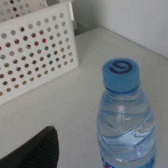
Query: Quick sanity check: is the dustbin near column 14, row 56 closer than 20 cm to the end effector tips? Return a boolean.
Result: false
